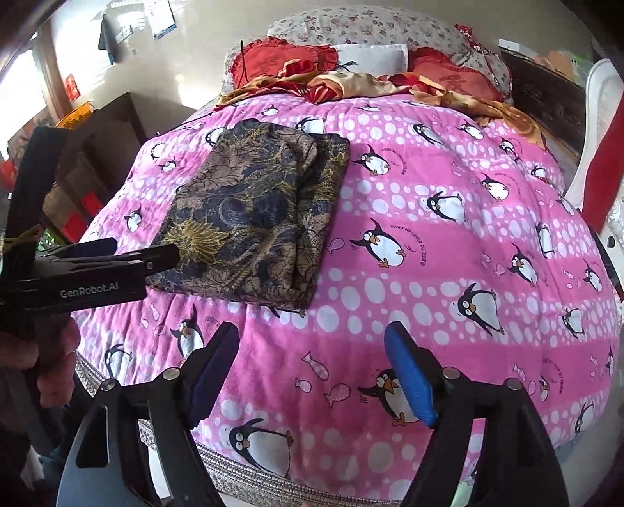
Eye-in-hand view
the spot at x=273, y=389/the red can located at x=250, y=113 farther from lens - not in frame
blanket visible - yep
